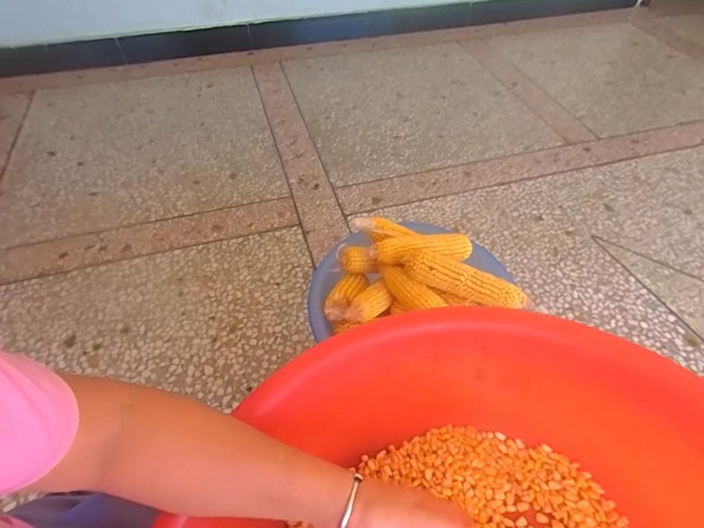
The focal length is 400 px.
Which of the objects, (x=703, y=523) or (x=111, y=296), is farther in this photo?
(x=111, y=296)

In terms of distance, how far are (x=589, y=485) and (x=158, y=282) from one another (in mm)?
1150

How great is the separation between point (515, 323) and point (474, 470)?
0.189 m

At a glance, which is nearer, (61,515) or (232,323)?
(61,515)

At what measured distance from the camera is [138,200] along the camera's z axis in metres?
1.516

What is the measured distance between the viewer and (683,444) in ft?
1.044

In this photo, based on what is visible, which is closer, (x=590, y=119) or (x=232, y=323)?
(x=232, y=323)

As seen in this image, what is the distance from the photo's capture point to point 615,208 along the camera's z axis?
4.418ft

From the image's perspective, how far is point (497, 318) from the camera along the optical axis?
38.3cm

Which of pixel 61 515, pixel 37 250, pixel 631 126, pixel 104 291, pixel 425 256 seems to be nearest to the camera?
pixel 61 515

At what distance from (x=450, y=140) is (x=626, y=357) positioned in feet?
4.744

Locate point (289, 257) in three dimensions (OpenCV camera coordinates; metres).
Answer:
(-0.193, -0.019, 1.223)

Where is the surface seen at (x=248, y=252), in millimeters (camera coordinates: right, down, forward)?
(-327, -36, 1251)

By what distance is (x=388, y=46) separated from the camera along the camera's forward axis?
90.06 inches

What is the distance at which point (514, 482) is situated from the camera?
0.430m

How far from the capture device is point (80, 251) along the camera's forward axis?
4.373 ft

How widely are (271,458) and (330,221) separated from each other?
1046 mm

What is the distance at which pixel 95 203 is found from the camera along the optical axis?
5.102 feet

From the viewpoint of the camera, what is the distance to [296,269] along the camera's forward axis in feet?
3.881

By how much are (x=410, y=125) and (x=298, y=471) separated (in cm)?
163.6

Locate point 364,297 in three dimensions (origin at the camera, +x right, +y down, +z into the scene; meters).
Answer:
(0.021, 0.056, 0.677)

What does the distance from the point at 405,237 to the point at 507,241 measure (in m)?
0.647

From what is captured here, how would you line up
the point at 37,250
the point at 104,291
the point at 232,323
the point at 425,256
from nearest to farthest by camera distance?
1. the point at 425,256
2. the point at 232,323
3. the point at 104,291
4. the point at 37,250
